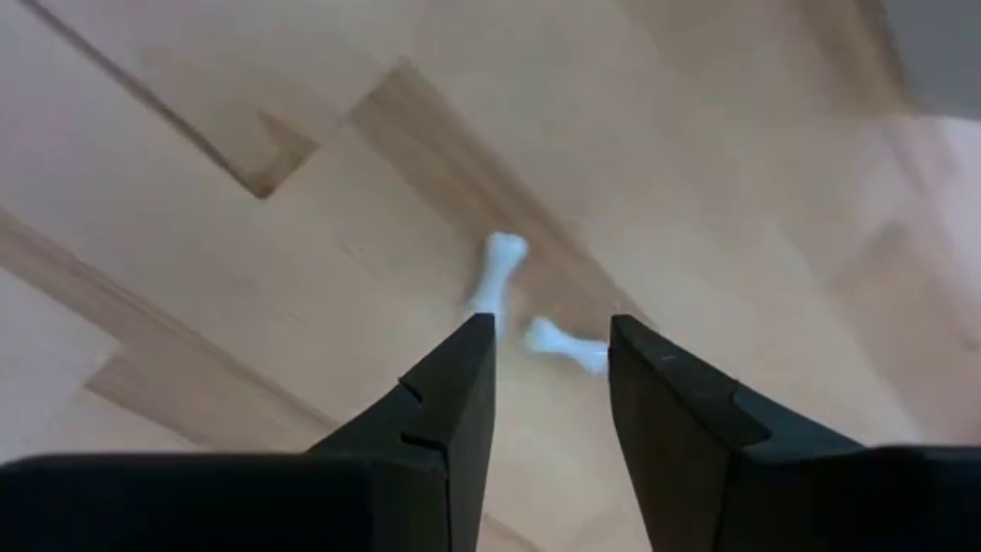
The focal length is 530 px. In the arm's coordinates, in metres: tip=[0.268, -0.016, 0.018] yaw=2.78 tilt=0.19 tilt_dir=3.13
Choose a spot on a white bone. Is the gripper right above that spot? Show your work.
White bone: pixel (546, 339)
Where the gripper would land: (533, 294)
Gap right in the image ~ 0.004 m
Gap up in the image ~ -0.013 m
Image right, in the arm's axes = (cos(yaw), sin(yaw)) = (cos(2.78), sin(2.78)) = (-0.935, 0.354)
Image up, in the arm's axes = (-sin(yaw), cos(yaw)) = (-0.354, -0.935)
Move = gap right * image right + gap up * image up = 0.004 * (-0.935, 0.354) + (-0.013) * (-0.354, -0.935) = (0.001, 0.014) m
New position = tip + move = (0.268, -0.016) + (0.001, 0.014) = (0.269, -0.002) m
Length of the move = sqrt(0.001**2 + 0.014**2) = 0.014 m
Lined up (within 0.02 m)? 0.014 < 0.02, so yes
